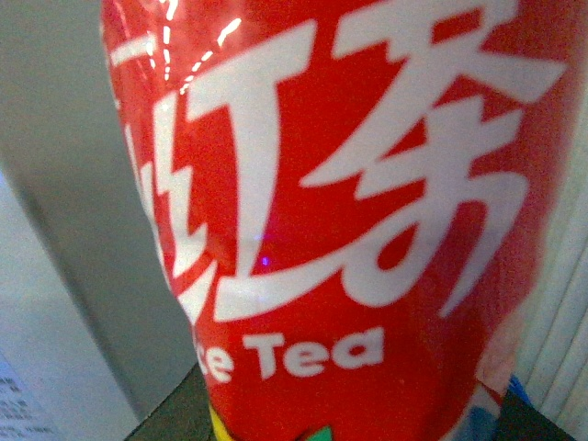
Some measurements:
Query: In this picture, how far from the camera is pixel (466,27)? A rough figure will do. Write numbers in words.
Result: six centimetres
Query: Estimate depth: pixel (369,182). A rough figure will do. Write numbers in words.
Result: seven centimetres
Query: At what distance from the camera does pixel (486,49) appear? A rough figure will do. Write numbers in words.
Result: six centimetres
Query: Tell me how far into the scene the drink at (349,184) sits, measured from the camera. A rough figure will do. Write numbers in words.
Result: seven centimetres
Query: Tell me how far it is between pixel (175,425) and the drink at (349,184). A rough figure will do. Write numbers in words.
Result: five centimetres
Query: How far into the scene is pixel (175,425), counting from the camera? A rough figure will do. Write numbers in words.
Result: seven centimetres
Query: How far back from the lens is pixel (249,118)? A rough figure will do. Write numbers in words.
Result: seven centimetres
